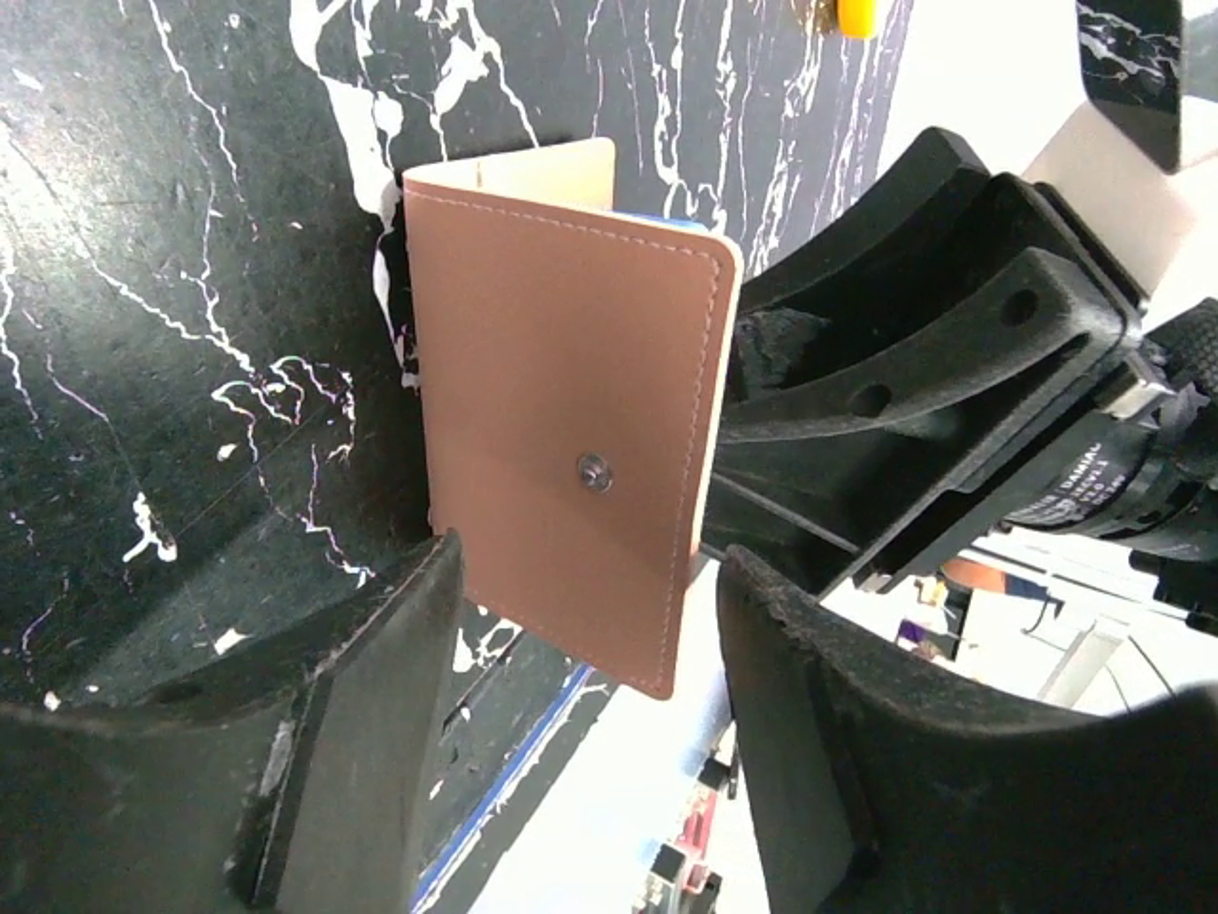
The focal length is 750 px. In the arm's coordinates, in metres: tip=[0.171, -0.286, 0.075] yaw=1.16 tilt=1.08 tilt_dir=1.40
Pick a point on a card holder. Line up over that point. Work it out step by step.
Card holder: pixel (573, 318)
Where the gripper would land: (356, 464)
Error right in the image ≈ 0.017 m
Error up in the image ≈ 0.041 m
Image right, in the arm's axes = (cos(yaw), sin(yaw)) = (cos(1.16), sin(1.16)) = (0.399, 0.917)
Image up, in the arm's axes = (-sin(yaw), cos(yaw)) = (-0.917, 0.399)
Move = error right * image right + error up * image up = 0.017 * (0.399, 0.917) + 0.041 * (-0.917, 0.399) = (-0.031, 0.032) m
New position = tip + move = (0.171, -0.286) + (-0.031, 0.032) = (0.140, -0.254) m
Length of the move = sqrt((-0.031)^2 + 0.032^2) = 0.045 m
Lined up before moving (within 0.02 m)? 0.045 >= 0.02, so no
